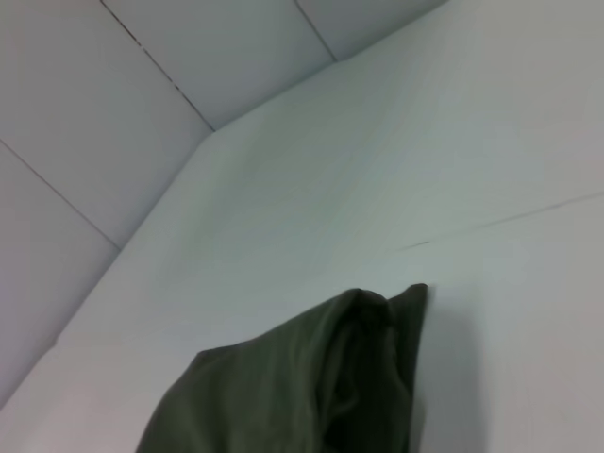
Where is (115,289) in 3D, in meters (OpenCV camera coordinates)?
(-0.312, 0.098, 0.937)

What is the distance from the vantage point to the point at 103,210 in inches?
42.83

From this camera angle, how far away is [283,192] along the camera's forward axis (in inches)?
30.87

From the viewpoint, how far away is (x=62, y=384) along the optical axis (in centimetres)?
78.4

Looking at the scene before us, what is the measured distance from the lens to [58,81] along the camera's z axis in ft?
3.538

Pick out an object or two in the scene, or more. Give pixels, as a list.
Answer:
- shirt (302,397)

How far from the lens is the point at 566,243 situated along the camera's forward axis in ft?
1.285

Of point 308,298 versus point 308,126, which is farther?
point 308,126

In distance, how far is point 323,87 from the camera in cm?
102.4

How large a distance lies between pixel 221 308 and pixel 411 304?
0.912 ft

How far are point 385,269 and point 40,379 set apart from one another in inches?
23.99

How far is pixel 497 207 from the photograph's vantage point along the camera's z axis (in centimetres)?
46.7

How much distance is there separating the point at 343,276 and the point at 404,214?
84 millimetres

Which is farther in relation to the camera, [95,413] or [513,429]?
[95,413]

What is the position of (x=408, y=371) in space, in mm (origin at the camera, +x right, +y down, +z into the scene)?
(69, 97, 392)

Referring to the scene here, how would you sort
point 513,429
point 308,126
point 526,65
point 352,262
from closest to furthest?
point 513,429
point 352,262
point 526,65
point 308,126

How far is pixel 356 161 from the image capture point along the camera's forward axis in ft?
2.311

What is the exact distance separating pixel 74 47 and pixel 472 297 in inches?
38.94
